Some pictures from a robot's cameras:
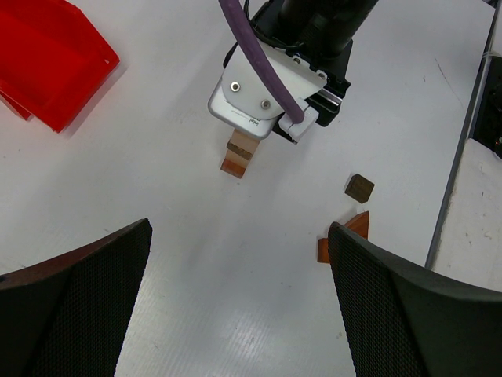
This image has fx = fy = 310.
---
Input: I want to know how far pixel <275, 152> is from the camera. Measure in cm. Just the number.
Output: 42.0
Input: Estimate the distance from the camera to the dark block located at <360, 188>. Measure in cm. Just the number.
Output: 41.6
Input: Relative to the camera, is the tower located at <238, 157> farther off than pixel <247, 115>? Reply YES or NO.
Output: YES
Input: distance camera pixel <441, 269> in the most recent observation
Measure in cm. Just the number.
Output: 42.2
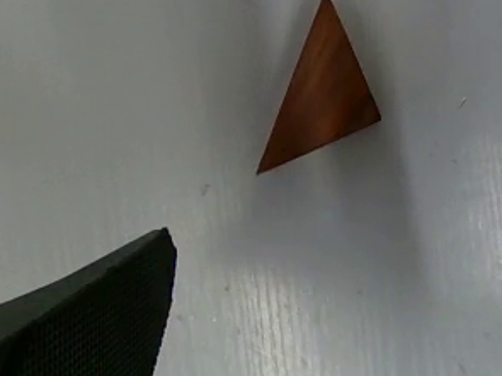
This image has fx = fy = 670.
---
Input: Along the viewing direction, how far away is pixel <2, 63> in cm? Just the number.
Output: 24.4
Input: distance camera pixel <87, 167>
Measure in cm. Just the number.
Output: 24.4
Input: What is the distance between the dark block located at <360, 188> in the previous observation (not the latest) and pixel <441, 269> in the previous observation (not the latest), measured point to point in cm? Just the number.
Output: 16.2
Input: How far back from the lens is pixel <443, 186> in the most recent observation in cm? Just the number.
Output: 22.4
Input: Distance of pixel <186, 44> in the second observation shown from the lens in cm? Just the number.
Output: 23.3
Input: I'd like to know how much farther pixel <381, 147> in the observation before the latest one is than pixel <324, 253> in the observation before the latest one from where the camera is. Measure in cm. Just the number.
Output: 7.6
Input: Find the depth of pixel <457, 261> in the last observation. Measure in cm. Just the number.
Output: 22.6
